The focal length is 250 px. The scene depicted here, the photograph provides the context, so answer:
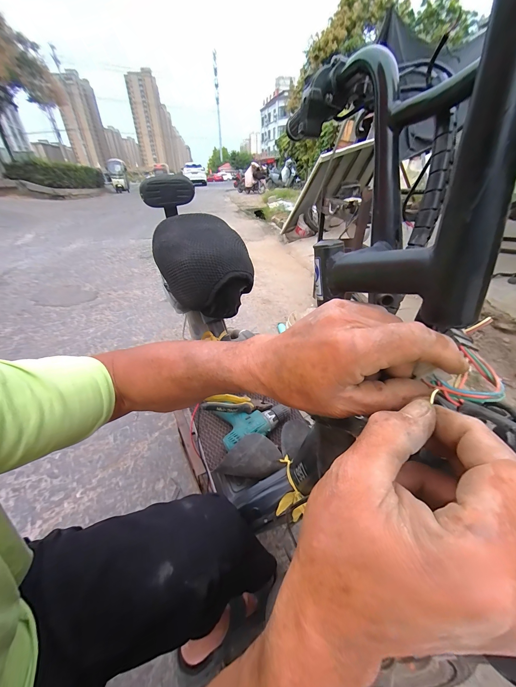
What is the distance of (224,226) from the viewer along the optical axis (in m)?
0.63

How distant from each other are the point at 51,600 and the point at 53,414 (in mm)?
260

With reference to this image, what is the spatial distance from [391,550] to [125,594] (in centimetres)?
39.0

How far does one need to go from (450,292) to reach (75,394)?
341 millimetres

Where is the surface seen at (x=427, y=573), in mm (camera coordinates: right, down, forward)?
(63, 86, 94)

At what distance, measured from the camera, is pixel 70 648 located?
11.66 inches

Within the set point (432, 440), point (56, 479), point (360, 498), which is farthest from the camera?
point (56, 479)

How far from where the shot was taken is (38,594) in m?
0.31

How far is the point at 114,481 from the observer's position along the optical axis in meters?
0.93

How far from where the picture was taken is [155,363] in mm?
285

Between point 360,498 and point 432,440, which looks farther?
point 432,440

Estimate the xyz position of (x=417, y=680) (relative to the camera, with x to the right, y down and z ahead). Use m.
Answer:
(0.293, 0.619, 0.462)

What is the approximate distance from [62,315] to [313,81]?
8.151ft

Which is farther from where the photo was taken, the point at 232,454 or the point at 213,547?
the point at 232,454

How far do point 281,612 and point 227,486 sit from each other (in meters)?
0.47

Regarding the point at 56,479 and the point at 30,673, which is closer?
the point at 30,673

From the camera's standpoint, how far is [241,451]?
52.6cm

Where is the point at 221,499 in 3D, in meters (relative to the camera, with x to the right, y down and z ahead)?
(-0.058, 0.250, 0.403)

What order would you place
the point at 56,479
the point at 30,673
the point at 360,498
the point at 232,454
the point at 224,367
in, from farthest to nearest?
the point at 56,479 > the point at 232,454 > the point at 30,673 > the point at 224,367 > the point at 360,498

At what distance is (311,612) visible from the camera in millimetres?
118

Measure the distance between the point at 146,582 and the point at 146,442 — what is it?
0.81 m

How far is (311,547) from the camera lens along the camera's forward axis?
12.4 cm

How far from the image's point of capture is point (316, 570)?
0.391 ft
